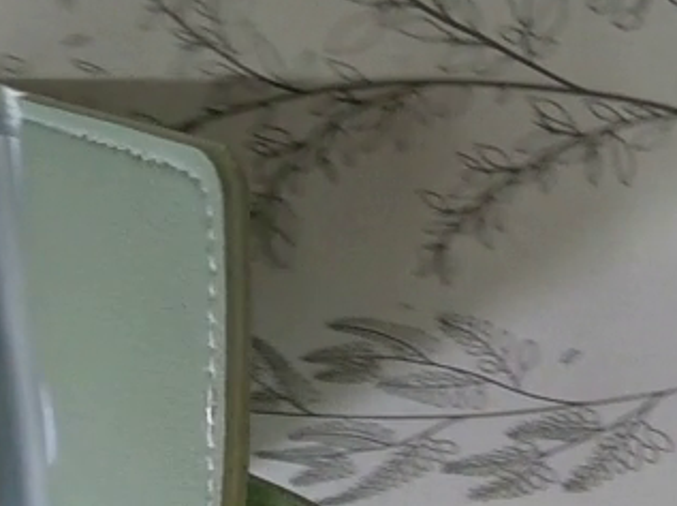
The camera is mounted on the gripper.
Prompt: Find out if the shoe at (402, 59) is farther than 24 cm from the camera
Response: I can't find the shoe in this picture.

Prompt: Has the spot at (402, 154) got more than 30 cm of space between it and the camera?
Response: no

Prompt: depth from camera for the spot at (167, 122)
(in cm)
Response: 13.7 cm

